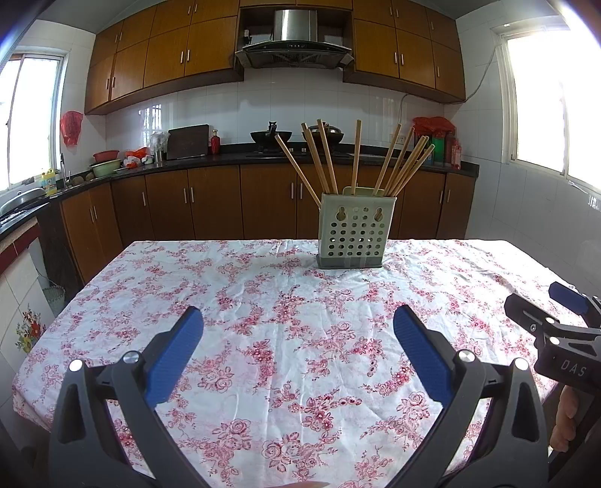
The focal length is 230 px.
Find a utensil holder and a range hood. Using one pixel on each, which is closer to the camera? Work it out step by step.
Utensil holder: at (353, 222), depth: about 39.5 cm
Range hood: at (295, 46), depth: about 120.0 cm
Depths: 39.5 < 120.0
Closer to the camera: utensil holder
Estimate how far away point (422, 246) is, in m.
0.539
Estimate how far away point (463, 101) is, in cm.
144.0
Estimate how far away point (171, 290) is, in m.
0.348
